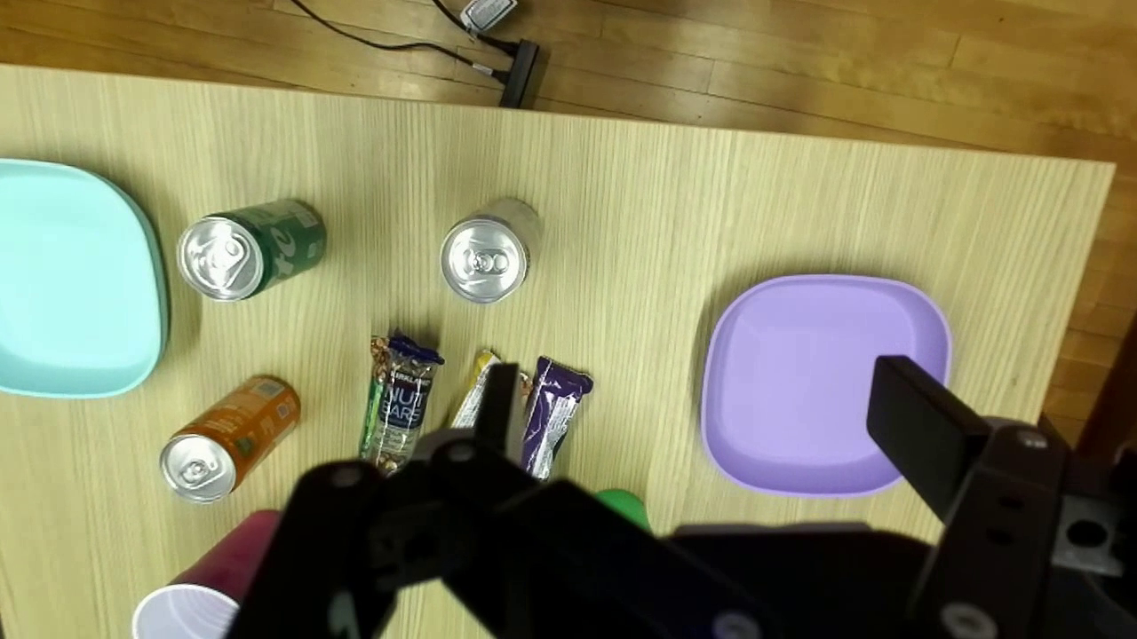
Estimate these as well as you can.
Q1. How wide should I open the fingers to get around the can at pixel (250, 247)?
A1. about 5.3 centimetres

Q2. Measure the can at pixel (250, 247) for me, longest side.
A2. about 10.5 centimetres

